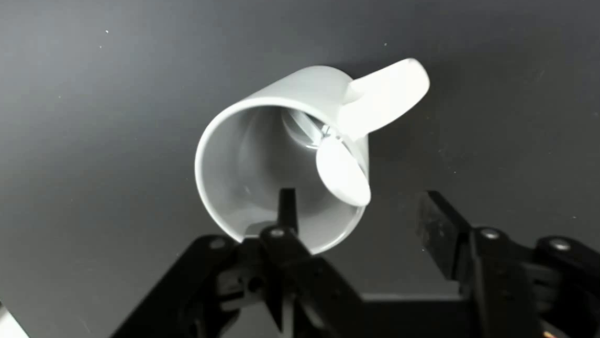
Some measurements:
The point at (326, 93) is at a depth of 19.9 cm.
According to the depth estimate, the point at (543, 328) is 7.7 cm from the camera.
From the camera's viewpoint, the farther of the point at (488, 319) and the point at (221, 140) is the point at (221, 140).
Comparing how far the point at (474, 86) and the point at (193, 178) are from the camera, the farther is the point at (193, 178).
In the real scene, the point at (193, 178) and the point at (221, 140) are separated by 16.3 cm, point to point.
